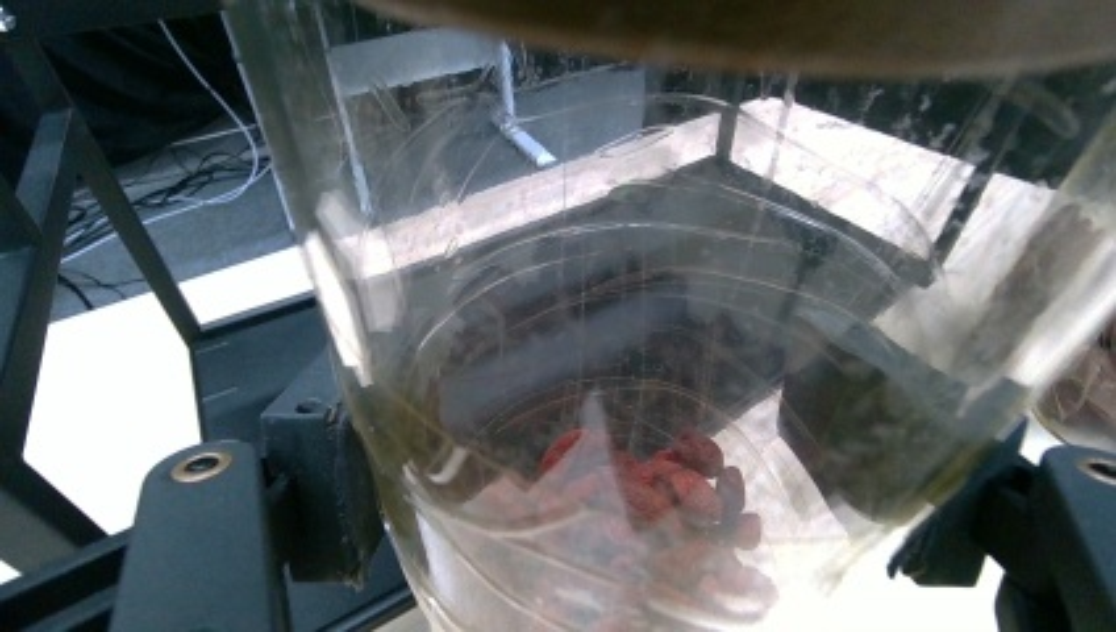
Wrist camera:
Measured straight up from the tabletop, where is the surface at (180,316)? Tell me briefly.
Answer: Its height is 2 centimetres.
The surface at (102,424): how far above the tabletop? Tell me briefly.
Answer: It's 0 centimetres up.
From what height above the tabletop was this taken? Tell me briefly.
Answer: The camera is at 20 centimetres.
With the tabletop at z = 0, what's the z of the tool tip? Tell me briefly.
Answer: The drop is 12 centimetres.
